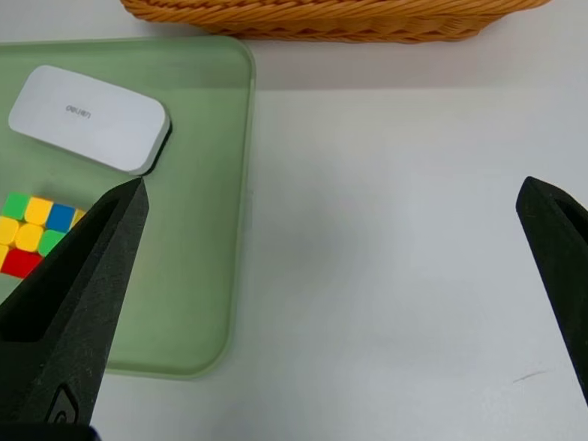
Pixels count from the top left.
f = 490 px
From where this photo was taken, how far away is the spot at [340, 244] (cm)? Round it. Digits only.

35

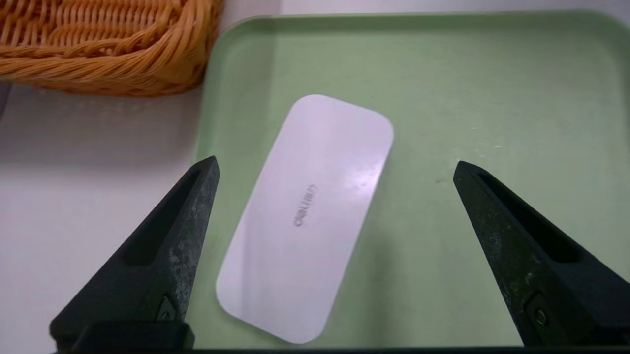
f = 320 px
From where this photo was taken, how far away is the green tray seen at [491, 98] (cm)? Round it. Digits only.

20

